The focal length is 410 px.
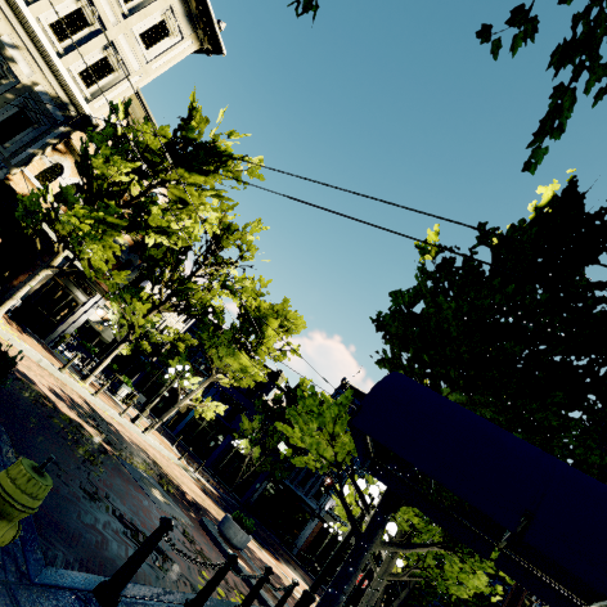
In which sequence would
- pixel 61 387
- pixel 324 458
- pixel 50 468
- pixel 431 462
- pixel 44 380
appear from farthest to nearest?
1. pixel 61 387
2. pixel 44 380
3. pixel 324 458
4. pixel 50 468
5. pixel 431 462

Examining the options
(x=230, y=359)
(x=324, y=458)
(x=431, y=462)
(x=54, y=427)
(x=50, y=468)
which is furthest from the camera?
(x=230, y=359)

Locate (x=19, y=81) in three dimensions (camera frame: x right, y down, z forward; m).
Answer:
(-9.64, -7.52, 13.11)

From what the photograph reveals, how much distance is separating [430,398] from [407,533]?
7457 mm

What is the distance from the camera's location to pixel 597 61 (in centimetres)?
303

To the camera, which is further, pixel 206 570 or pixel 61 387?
pixel 61 387

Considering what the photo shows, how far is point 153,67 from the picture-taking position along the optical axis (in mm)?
16323

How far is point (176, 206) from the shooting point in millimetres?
15583

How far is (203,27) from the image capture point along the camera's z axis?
1716 centimetres

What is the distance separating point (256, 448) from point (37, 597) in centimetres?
3107

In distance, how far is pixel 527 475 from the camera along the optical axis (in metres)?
4.56

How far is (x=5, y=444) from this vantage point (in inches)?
191

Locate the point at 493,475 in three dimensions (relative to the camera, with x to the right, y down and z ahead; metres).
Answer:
(1.99, 1.83, 4.58)

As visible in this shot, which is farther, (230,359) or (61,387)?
(230,359)

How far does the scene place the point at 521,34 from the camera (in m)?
2.64

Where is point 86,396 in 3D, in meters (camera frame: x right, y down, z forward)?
(-8.17, 3.51, 14.84)

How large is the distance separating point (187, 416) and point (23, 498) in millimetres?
44876

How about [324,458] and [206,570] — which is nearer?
[324,458]

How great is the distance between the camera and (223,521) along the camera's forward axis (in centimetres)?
1215

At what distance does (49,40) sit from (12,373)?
38.4 feet

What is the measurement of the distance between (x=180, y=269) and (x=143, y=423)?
9693 millimetres

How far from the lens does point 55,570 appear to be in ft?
11.4

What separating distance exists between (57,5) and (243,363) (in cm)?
1600
